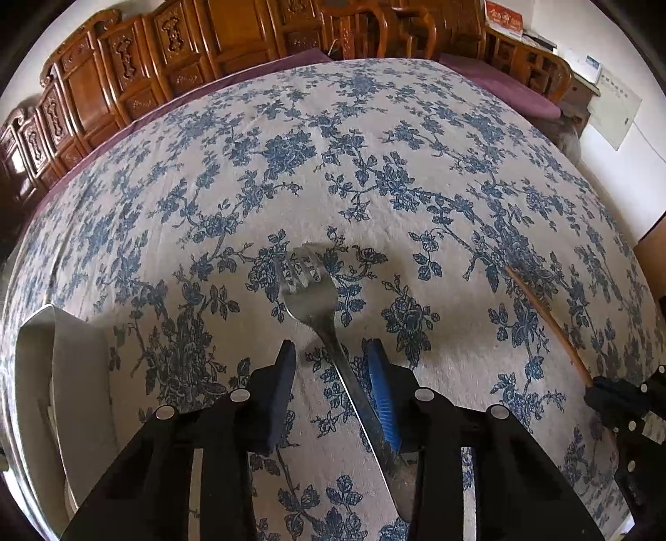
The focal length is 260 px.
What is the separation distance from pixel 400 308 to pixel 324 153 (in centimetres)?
14.9

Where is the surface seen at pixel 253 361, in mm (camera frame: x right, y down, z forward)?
(-43, 43, 131)

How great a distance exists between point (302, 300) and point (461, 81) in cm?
45.7

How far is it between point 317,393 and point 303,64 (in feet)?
3.004

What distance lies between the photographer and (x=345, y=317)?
0.139 meters

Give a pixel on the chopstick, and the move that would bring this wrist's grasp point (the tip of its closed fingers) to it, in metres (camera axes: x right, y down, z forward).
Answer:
(549,320), offset (0.145, -0.010, -0.006)

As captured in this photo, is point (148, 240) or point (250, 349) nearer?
point (250, 349)

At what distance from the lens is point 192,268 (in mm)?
161

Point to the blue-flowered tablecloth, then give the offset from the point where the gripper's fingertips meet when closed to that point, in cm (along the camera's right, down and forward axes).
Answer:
(333, 166), offset (0.1, -13.0, 6.3)

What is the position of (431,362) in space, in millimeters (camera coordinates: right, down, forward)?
(52, 42, 124)

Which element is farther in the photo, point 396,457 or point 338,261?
point 338,261

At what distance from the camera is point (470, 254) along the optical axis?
0.150 metres

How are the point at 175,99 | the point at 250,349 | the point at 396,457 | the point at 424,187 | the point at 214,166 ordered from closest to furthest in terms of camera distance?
the point at 396,457, the point at 250,349, the point at 424,187, the point at 214,166, the point at 175,99

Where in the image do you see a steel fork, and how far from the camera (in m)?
(310, 295), 0.143 m

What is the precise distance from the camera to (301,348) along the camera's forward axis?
13.3 cm

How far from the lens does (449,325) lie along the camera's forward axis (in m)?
0.132

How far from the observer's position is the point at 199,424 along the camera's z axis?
64mm

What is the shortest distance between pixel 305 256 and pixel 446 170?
0.140 metres

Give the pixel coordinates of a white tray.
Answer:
[62,354]

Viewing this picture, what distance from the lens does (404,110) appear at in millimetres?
236

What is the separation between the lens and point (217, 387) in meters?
0.125
